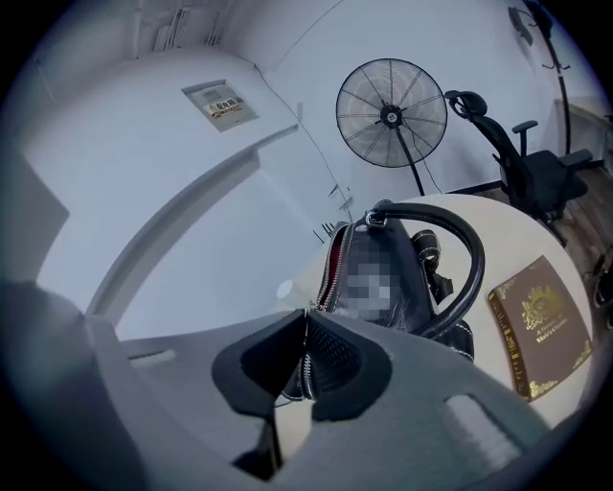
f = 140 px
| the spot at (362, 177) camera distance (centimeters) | 140.5 |
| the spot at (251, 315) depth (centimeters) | 88.2 |
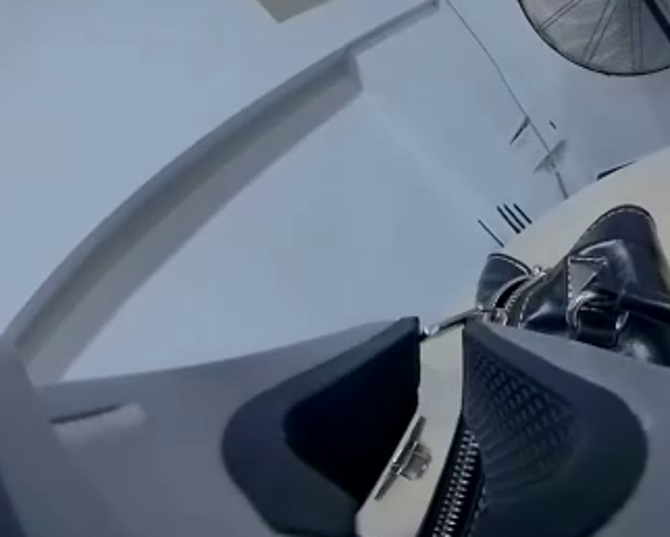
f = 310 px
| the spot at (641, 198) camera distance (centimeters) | 36.5 |
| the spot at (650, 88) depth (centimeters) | 70.7 |
